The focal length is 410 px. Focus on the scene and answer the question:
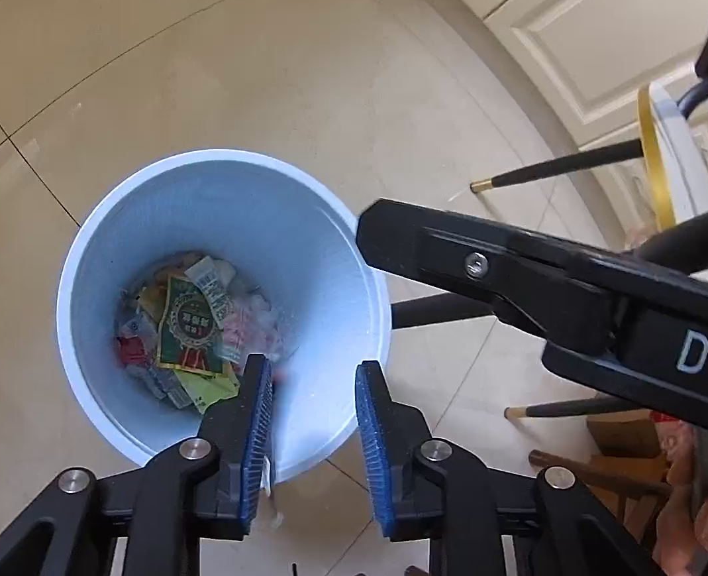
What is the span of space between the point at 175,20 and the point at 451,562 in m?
0.830

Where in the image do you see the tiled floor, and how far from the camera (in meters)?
(110, 34), 0.557 meters

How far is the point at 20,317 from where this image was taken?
0.455 metres

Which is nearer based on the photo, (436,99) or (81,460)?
(81,460)

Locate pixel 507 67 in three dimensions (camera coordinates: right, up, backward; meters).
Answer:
(0.430, 0.585, -1.020)

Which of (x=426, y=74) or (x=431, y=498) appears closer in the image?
(x=431, y=498)

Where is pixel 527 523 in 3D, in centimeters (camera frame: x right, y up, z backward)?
(3.3, -4.3, -6.7)

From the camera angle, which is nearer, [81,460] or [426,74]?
[81,460]

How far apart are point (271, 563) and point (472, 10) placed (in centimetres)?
134.2

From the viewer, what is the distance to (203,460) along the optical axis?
0.073 meters

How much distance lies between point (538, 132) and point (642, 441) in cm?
86.4

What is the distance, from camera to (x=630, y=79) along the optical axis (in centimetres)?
83.8

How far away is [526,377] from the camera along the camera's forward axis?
0.891 meters

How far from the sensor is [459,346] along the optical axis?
809 mm

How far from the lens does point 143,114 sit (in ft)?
1.891

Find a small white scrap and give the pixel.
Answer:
[265, 471]

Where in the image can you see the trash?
[190,326]

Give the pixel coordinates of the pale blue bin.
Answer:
[243, 207]

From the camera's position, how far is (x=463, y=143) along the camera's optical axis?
89.6 cm

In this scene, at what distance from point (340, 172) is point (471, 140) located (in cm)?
36.7

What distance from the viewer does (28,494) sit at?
42.1cm
